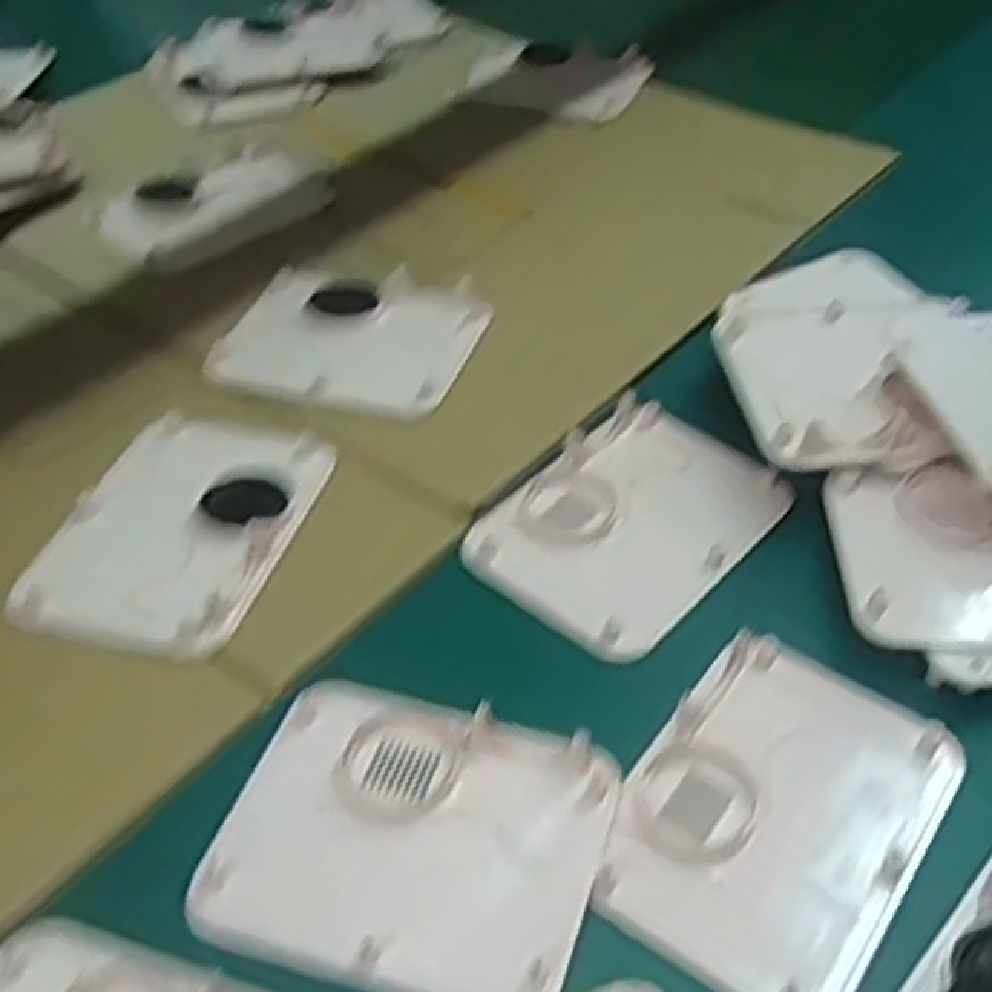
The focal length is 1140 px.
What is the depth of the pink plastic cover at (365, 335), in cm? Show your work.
Edges: (204, 371), (492, 312)
Actual size ≈ 15.2 cm
Size in the image = √((492 − 204)² + (371 − 312)²) = 294 px
Depth = focal length × actual size / size in the image = 1140 × 15.2 / 294 = 58.9 cm
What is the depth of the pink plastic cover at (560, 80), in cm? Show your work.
Edges: (467, 82), (645, 86)
Actual size ≈ 12.7 cm
Size in the image = √((645 − 467)² + (86 − 82)²) = 178 px
Depth = focal length × actual size / size in the image = 1140 × 12.7 / 178 = 81.3 cm
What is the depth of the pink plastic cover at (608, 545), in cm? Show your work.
Edges: (710, 436), (531, 616)
Actual size ≈ 11.1 cm
Size in the image = √((710 − 531)² + (616 − 436)²) = 254 px
Depth = focal length × actual size / size in the image = 1140 × 11.1 / 254 = 49.8 cm
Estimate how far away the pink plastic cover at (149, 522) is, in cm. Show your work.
Edges: (7, 616), (335, 456)
Actual size ≈ 15.5 cm
Size in the image = √((335 − 7)² + (616 − 456)²) = 365 px
Depth = focal length × actual size / size in the image = 1140 × 15.5 / 365 = 48.4 cm
